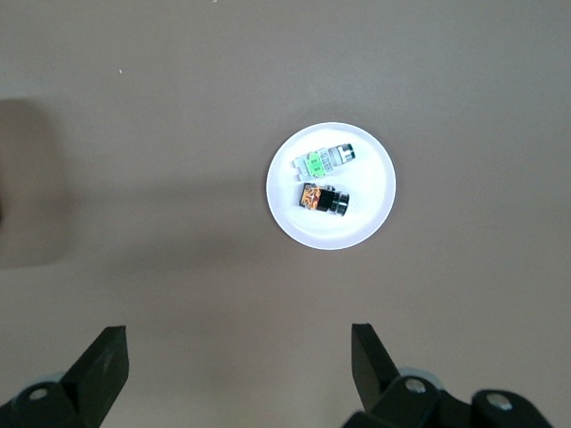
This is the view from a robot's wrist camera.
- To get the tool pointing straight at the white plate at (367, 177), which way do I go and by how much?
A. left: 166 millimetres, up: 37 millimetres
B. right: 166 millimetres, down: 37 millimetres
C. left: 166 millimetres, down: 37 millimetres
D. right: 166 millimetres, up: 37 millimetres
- D
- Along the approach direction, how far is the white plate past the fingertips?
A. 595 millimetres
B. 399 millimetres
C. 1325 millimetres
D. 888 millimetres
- B
